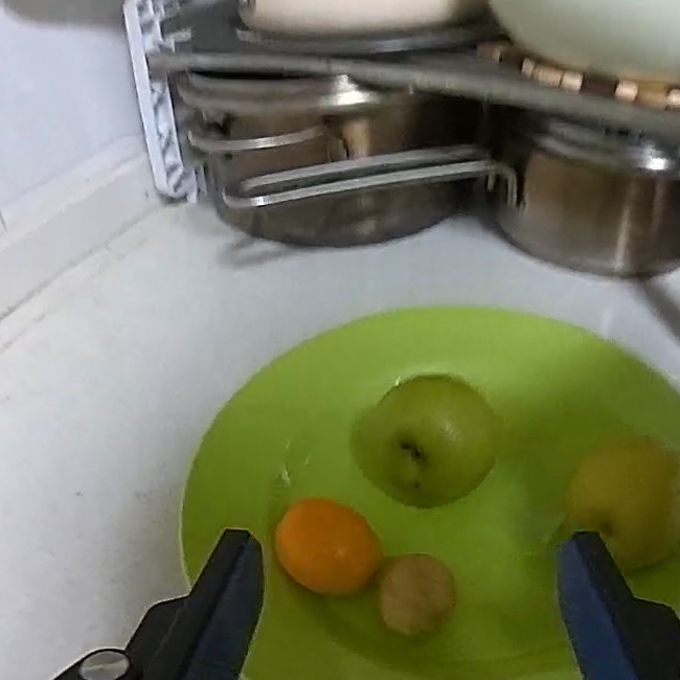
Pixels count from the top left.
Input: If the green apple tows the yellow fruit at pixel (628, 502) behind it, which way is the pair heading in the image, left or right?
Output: Left.
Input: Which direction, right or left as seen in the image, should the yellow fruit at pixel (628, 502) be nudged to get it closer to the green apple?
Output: Left.
